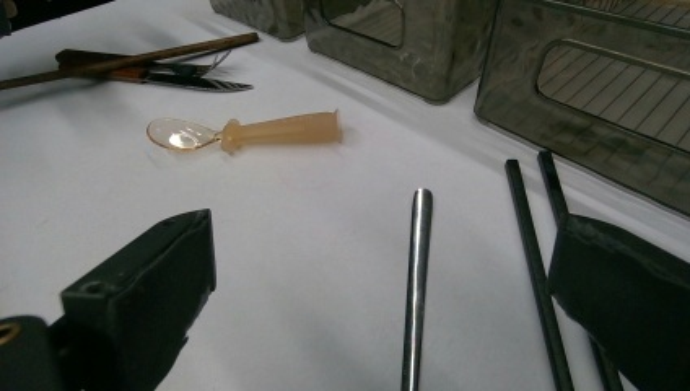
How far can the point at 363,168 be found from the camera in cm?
21.1

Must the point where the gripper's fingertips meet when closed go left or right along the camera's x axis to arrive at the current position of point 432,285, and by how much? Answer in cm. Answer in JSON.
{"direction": "right", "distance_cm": 3.0}

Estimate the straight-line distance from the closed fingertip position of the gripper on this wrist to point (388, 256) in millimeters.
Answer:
62

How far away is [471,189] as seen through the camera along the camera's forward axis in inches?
7.51

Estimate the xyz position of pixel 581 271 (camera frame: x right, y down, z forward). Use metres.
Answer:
(0.051, 0.016, 0.075)

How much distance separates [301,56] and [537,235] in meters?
0.24

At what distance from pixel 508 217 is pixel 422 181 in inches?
1.90

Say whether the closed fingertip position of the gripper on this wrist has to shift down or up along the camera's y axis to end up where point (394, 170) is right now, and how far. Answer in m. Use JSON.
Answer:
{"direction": "up", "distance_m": 0.021}

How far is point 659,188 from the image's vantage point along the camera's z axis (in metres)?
0.17

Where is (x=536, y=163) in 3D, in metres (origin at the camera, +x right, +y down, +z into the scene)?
(0.108, -0.018, 0.198)

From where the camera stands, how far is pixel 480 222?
0.18 metres

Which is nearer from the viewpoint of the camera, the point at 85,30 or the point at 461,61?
the point at 461,61

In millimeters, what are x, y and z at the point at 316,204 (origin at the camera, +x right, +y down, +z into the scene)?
(-16, 5, 196)

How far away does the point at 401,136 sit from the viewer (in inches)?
8.91

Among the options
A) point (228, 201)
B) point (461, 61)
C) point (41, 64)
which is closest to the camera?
point (228, 201)

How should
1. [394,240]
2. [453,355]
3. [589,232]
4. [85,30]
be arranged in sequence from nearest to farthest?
[589,232]
[453,355]
[394,240]
[85,30]

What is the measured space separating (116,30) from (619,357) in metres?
0.52

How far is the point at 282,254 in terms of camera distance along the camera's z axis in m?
0.18

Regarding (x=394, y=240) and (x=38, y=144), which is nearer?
(x=394, y=240)

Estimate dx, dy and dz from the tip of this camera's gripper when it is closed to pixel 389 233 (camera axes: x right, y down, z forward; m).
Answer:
(0.014, 0.013, 0.066)

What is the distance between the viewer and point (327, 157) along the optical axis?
0.22 metres

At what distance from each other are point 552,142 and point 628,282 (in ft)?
0.50

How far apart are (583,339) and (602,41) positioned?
0.410ft

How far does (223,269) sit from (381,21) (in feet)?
0.92

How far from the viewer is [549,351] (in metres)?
0.13

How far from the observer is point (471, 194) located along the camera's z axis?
18.9cm

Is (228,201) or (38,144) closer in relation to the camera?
(228,201)
